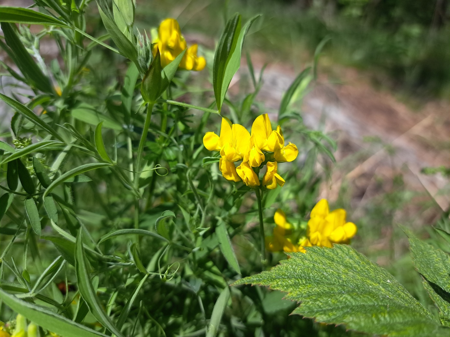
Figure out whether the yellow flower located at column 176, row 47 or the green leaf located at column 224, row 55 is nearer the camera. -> The green leaf
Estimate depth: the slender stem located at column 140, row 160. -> 21.8 cm
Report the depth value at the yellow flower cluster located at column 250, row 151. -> 20.5 cm
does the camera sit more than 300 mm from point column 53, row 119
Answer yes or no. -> No
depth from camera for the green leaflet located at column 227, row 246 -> 22.0 cm
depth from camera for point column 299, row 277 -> 20.9 cm
